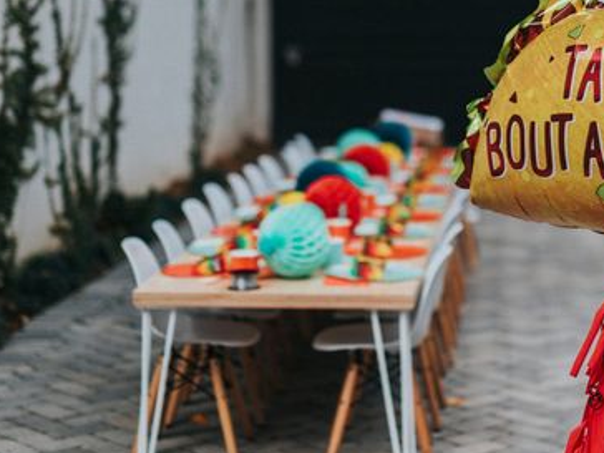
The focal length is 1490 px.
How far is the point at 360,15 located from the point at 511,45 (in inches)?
419

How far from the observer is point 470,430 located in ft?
20.2

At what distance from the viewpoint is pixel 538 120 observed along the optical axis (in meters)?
3.62

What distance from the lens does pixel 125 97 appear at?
10586mm

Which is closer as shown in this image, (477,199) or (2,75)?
(477,199)

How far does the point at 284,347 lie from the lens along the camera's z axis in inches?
293

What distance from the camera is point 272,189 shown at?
879 centimetres

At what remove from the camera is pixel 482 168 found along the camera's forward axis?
382cm

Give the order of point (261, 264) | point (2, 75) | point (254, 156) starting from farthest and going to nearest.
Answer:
point (254, 156), point (2, 75), point (261, 264)

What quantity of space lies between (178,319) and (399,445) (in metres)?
1.03

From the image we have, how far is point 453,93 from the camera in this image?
14.3m

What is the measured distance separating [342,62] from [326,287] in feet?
29.8

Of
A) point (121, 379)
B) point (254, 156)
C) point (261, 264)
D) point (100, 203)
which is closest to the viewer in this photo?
point (261, 264)

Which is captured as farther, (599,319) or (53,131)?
(53,131)

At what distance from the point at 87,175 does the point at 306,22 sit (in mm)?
5115

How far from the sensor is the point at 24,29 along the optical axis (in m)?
8.65

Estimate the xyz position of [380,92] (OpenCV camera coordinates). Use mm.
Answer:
(761, -1301, 14347)

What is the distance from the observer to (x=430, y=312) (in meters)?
5.73

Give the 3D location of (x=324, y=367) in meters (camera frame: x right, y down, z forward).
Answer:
(0.11, 0.69, 7.28)

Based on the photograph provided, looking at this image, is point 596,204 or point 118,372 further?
point 118,372

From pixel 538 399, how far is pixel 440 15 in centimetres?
820

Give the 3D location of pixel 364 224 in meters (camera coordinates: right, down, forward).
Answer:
(0.28, -0.01, 6.62)

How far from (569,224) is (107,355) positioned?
405cm
